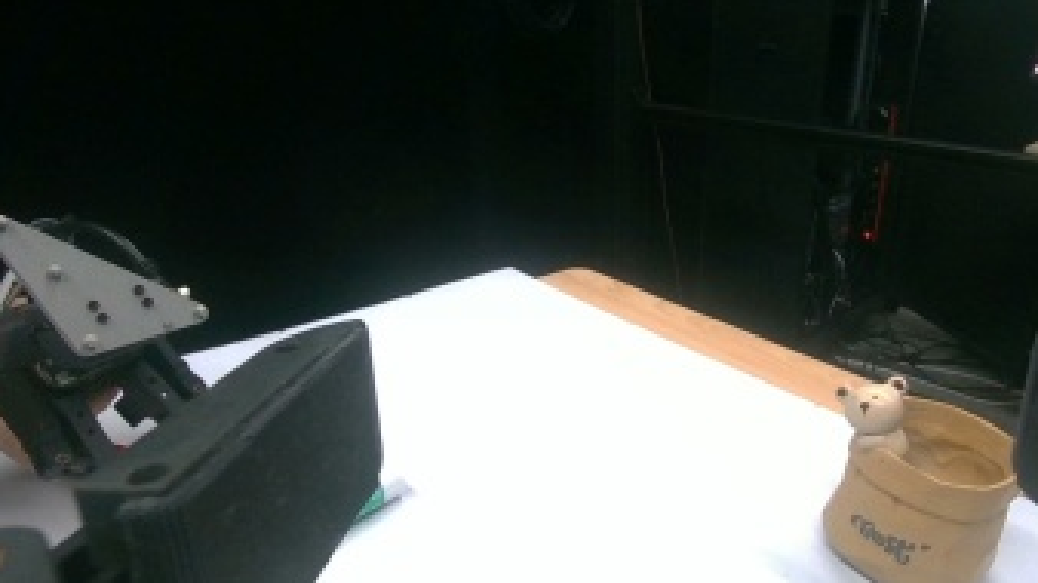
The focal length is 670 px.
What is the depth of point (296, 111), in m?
1.125
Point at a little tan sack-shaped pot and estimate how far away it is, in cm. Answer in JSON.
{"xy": [925, 504], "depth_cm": 29.8}
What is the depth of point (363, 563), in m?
0.344
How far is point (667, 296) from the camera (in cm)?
166.2
